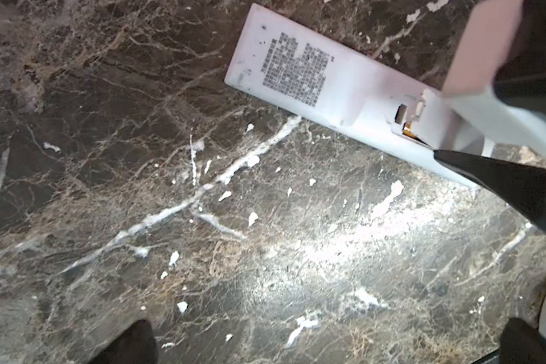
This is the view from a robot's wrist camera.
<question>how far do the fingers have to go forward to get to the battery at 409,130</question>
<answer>11.9 centimetres.</answer>
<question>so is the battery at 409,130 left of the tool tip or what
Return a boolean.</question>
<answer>False</answer>
